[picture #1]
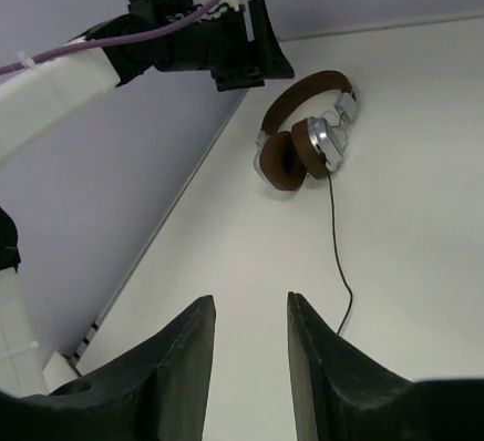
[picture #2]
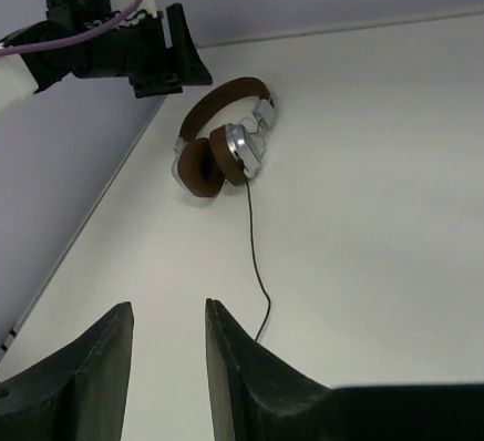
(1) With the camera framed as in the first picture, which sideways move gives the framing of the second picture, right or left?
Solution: right
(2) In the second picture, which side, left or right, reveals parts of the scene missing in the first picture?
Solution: right
